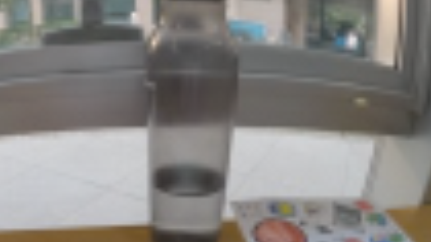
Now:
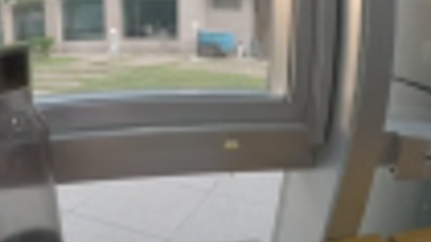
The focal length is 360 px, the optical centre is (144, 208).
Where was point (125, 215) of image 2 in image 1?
hidden
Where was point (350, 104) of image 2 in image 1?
out of view
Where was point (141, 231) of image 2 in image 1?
hidden
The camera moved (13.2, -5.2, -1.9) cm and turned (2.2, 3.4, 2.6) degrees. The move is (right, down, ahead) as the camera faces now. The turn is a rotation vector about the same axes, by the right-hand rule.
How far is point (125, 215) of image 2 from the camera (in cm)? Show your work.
In image 1: hidden, so can't triangulate
Estimated depth ≈ 245.5 cm
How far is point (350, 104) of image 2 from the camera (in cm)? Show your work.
In image 1: out of view, so can't triangulate
Estimated depth ≈ 36.0 cm
